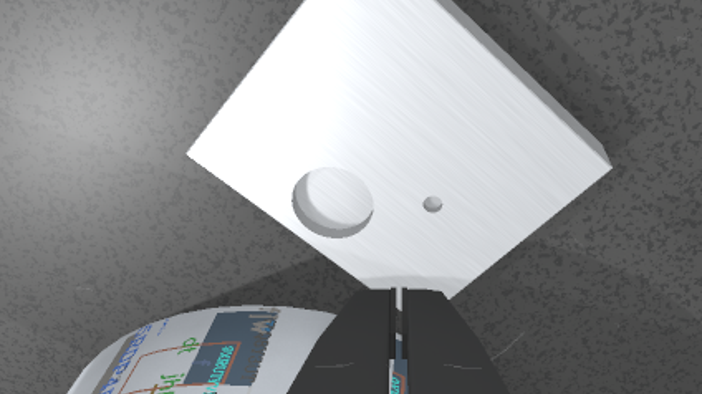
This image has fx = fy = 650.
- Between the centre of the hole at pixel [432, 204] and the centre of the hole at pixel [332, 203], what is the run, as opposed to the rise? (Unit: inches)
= 1.3
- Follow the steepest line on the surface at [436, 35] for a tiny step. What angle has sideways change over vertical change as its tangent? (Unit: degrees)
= 90
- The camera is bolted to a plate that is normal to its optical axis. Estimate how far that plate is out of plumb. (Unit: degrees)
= 59
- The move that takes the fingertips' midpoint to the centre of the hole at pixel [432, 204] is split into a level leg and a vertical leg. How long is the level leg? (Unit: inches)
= 1.1
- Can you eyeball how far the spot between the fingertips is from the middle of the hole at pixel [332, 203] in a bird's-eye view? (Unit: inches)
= 1.6
